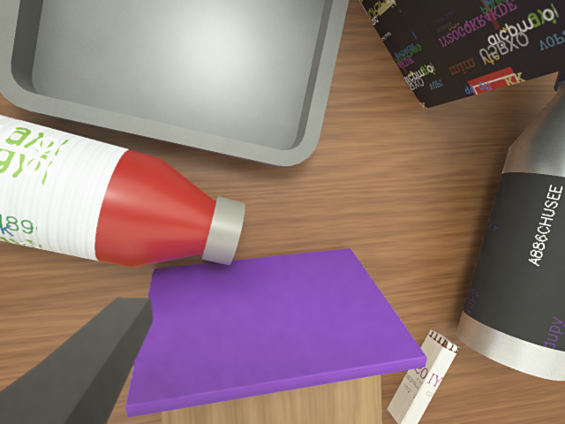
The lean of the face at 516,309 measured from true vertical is 38°.
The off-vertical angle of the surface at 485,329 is 16°.
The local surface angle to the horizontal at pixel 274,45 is 0°.
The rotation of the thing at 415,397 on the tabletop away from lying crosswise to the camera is 61°.
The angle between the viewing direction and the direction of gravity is 13°.
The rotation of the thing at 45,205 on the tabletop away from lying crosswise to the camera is 15°.
